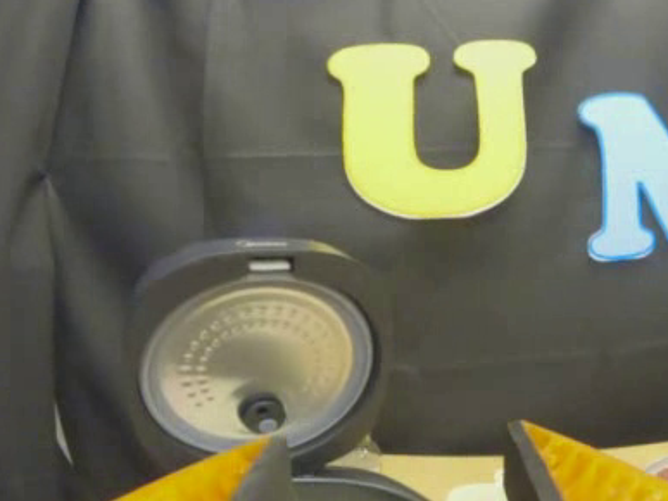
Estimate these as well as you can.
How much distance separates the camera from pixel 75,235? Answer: 97.3 cm
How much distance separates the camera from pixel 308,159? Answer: 91.1 cm
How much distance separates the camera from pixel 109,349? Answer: 98.4 cm
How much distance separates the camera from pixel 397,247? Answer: 89.3 cm
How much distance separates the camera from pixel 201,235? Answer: 94.6 cm
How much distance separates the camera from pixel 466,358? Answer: 89.5 cm
